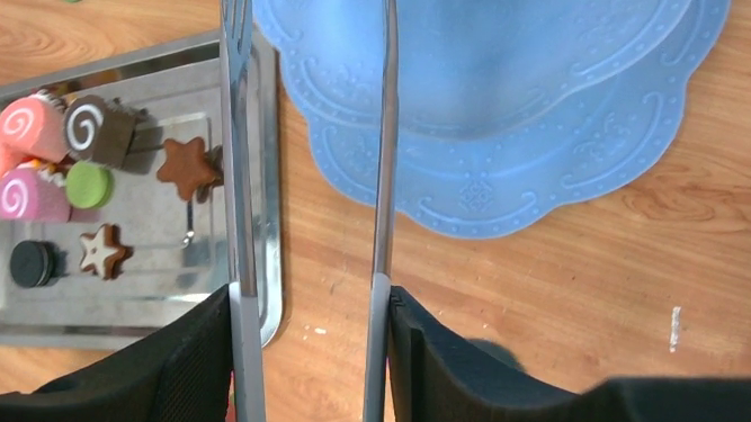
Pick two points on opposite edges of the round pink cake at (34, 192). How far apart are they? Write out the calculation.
Real size ≈ 4.6 cm
Edges: (33, 221), (35, 169)
Size in pixels = √((35 - 33)² + (221 - 169)²) = 52 px
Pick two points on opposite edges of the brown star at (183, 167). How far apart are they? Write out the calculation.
Real size ≈ 4.7 cm
Edges: (170, 139), (195, 190)
Size in pixels = √((195 - 170)² + (190 - 139)²) = 57 px
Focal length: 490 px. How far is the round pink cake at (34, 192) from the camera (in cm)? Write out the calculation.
Distance = focal length · real size / size in pixels = 490 · 4.6 / 52 = 43.3 cm
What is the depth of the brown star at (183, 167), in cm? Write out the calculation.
Distance = focal length · real size / size in pixels = 490 · 4.7 / 57 = 40.4 cm
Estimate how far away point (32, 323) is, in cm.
46.5
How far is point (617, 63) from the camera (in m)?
0.19
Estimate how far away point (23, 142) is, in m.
0.42
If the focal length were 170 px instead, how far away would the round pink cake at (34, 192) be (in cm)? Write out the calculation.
Distance = focal length · real size / size in pixels = 170 · 4.6 / 52 = 15.0 cm
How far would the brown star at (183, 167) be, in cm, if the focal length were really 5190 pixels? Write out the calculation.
Distance = focal length · real size / size in pixels = 5190 · 4.7 / 57 = 427.9 cm
